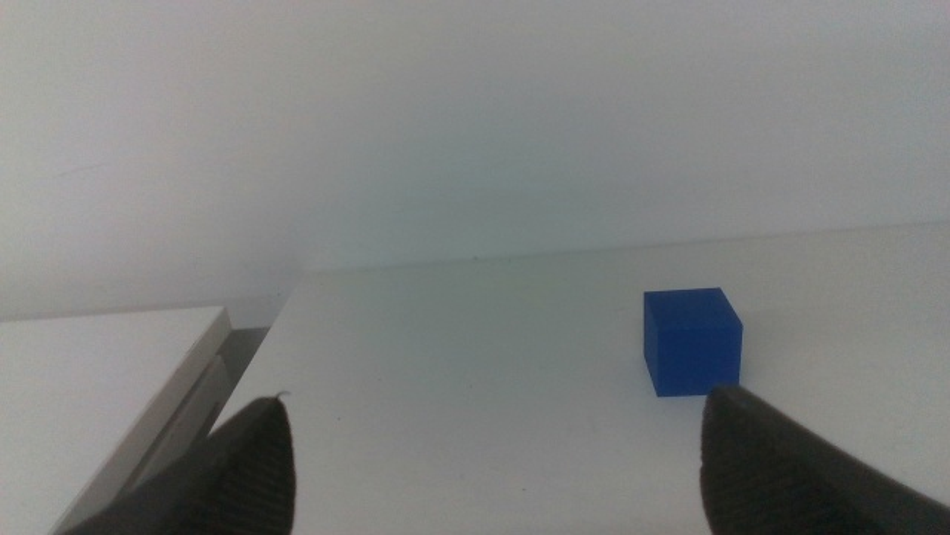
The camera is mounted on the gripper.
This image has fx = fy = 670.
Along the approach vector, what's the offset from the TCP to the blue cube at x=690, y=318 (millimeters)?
267 mm

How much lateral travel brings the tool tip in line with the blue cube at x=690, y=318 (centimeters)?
12.6 cm right

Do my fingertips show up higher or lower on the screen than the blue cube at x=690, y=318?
lower

